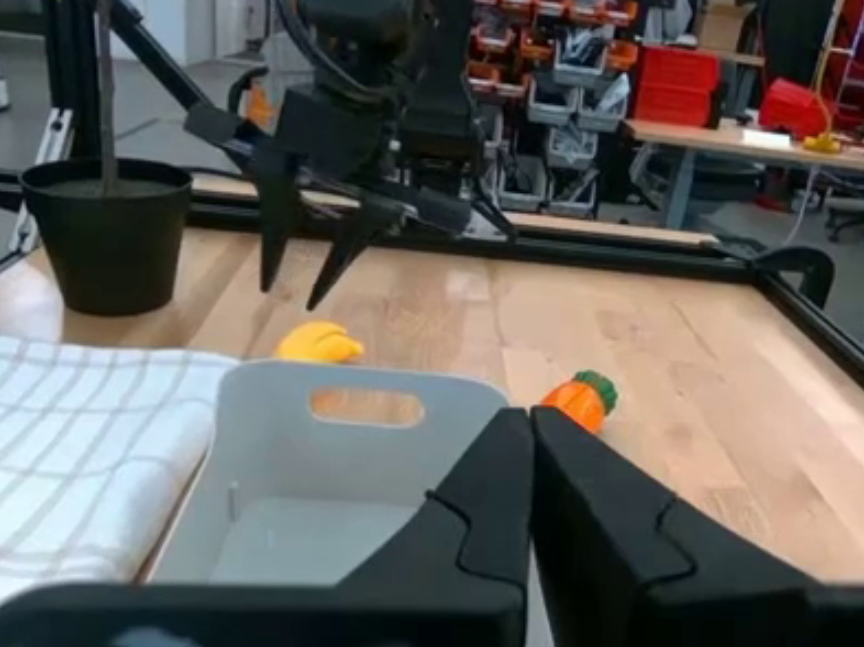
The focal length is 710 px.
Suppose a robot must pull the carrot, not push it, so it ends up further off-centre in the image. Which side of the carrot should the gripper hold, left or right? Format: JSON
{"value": "right"}

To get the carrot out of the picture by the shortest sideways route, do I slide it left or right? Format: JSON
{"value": "right"}

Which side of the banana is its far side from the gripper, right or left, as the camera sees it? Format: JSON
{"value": "left"}

